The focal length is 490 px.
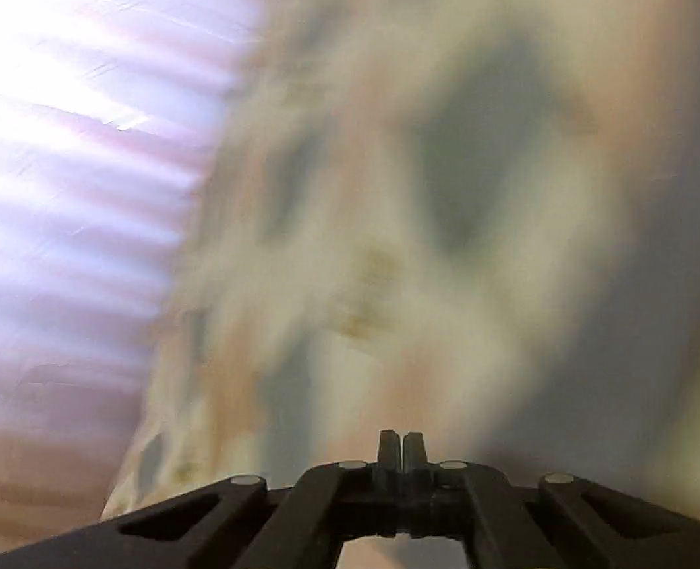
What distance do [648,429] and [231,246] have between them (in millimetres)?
601

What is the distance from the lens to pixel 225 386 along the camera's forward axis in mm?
529

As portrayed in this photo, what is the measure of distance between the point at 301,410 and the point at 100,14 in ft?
4.854

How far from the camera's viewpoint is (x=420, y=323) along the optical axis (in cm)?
29.1

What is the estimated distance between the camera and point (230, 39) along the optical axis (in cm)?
143.3

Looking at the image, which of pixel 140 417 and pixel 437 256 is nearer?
pixel 437 256

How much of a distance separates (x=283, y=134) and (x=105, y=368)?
1.063 meters

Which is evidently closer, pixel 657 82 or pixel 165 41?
pixel 657 82

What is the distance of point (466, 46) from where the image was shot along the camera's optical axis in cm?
33.6

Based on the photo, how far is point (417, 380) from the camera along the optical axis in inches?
10.86

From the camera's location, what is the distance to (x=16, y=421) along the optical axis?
1.213 m

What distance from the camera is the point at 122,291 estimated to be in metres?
1.357

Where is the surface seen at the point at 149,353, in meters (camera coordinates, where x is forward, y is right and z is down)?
(1.409, -0.621, 0.201)

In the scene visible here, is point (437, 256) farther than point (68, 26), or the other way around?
point (68, 26)

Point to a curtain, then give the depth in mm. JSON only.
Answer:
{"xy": [13, 166], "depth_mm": 1158}

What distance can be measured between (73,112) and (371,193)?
1280 mm

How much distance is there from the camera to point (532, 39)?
275 millimetres

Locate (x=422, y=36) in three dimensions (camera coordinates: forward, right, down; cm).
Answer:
(40.1, 6.1, -22.6)
